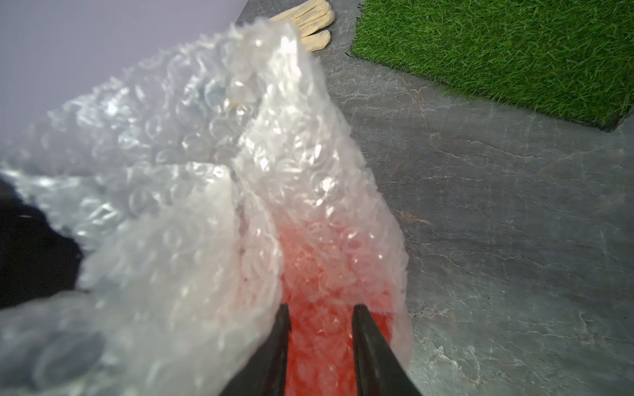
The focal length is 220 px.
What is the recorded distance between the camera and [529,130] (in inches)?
9.12

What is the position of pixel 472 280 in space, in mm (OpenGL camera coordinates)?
(150, -79, -215)

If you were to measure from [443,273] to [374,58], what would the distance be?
291 millimetres

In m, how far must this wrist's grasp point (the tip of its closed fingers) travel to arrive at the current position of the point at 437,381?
0.19

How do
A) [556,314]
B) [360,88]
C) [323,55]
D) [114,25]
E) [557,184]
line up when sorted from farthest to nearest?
[114,25]
[323,55]
[360,88]
[557,184]
[556,314]

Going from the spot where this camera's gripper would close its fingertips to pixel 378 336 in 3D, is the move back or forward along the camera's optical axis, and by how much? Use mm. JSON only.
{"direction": "back", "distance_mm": 21}

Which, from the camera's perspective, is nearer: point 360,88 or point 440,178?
point 440,178

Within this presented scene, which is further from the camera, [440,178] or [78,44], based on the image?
[78,44]

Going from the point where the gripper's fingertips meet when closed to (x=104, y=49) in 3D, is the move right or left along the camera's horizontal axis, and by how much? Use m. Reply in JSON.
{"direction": "left", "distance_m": 0.441}

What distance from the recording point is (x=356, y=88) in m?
0.34

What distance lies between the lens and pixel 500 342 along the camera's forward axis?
19.5 cm

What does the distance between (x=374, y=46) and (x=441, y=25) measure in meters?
0.09

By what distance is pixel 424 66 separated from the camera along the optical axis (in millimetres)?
288

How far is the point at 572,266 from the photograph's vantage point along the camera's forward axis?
7.47 inches

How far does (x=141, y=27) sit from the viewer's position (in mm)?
483

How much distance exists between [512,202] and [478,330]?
119mm

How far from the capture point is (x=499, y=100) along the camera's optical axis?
0.814 feet

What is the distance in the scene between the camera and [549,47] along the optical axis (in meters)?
0.22

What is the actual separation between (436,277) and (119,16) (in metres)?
0.72

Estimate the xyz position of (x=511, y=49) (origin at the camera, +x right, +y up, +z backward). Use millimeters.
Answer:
(209, 144, -238)

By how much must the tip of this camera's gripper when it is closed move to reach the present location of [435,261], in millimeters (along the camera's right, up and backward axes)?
(122, -17, -138)

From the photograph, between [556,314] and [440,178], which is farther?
[440,178]

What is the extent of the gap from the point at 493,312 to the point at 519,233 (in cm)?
7.4

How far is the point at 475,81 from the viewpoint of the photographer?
0.841 ft

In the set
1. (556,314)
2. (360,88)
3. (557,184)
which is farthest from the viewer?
(360,88)

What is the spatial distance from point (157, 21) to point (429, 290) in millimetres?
709

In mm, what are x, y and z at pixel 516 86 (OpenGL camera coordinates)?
(212, 106, -237)
